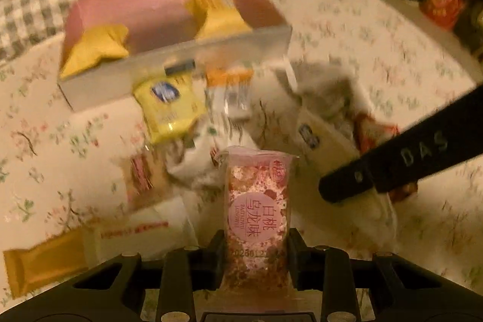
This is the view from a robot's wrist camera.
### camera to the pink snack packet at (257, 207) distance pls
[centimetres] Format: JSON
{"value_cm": 14.2}

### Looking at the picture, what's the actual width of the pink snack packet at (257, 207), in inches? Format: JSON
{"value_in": 1.3}

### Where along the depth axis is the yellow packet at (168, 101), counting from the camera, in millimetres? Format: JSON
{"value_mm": 240}

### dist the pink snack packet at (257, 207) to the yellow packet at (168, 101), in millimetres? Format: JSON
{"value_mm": 150}

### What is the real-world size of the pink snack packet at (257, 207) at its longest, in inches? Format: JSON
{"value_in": 2.9}

